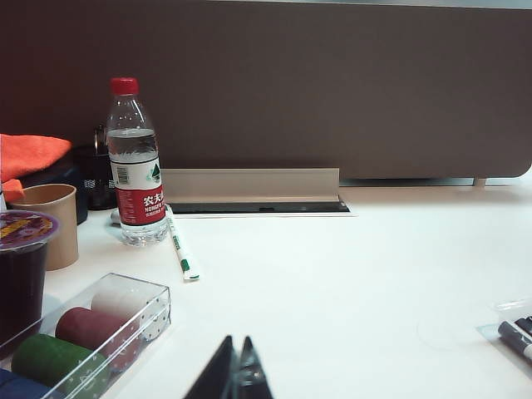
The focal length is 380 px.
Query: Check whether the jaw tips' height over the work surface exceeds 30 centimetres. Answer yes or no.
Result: No
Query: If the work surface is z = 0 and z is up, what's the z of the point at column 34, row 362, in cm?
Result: ~3.7 centimetres
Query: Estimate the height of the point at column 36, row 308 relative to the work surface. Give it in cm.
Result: ~3.9 centimetres
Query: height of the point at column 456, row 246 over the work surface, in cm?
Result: ~0.0 centimetres
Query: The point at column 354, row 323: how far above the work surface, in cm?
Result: ~0.0 centimetres
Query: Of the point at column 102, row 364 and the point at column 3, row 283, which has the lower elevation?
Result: The point at column 102, row 364
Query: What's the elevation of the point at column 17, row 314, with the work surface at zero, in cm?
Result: ~4.5 centimetres
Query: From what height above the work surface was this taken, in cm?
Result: ~25.6 centimetres
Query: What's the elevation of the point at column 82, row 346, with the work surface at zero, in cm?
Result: ~3.0 centimetres
